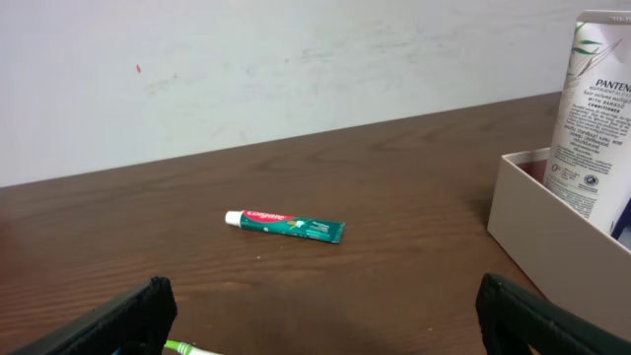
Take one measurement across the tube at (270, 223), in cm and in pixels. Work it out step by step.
Real span ≈ 14.4 cm
Edges: (225, 217), (341, 233)
Span in pixels = √((341 - 225)² + (233 - 217)²) = 117 px
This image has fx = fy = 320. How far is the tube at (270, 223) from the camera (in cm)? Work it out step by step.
Distance = focal length · real span / span in pixels = 320 · 14.4 / 117 = 39.4 cm
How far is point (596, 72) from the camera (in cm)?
20.7
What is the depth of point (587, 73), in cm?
21.1
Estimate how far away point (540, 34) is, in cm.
58.9
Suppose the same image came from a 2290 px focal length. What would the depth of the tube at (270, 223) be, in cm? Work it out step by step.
Distance = focal length · real span / span in pixels = 2290 · 14.4 / 117 = 281.8 cm
